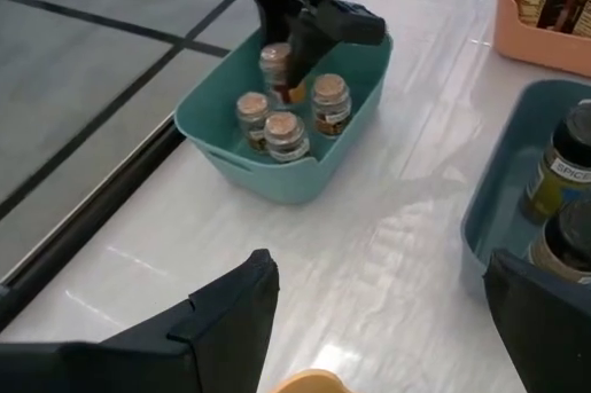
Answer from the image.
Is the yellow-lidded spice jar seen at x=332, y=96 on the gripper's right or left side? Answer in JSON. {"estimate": "left"}
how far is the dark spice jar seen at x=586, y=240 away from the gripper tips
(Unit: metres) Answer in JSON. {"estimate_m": 0.160}
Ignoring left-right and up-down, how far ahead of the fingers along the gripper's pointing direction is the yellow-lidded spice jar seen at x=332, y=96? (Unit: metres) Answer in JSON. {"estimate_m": 0.274}
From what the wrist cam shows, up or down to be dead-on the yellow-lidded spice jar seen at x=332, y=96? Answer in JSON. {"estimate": "up"}
